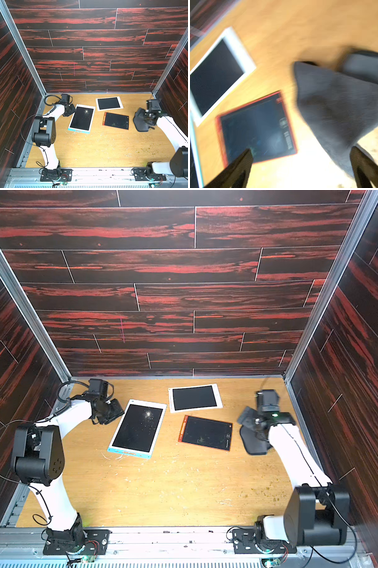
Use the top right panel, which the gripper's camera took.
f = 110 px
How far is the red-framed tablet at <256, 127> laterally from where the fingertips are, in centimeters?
left by 10.4

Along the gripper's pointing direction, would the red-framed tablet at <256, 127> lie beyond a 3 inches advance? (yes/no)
yes

